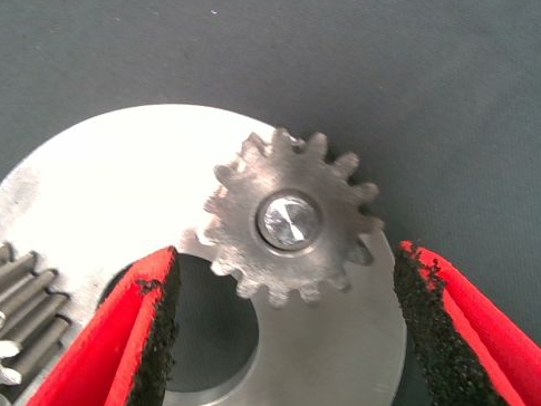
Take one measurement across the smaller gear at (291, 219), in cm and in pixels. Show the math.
Physical size ≈ 3.8 cm
Edges: (270, 300), (315, 134)
Size in the image = sqrt((315 - 270)^2 + (300 - 134)^2) = 172 px
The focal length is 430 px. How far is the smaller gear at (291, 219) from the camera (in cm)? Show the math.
Depth = focal length * physical size / size in the image = 430 * 3.8 / 172 = 9.5 cm
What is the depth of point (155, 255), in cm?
8.9
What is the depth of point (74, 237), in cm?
12.7
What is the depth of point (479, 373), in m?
0.06
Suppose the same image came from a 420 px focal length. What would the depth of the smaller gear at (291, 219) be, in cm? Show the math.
Depth = focal length * physical size / size in the image = 420 * 3.8 / 172 = 9.3 cm
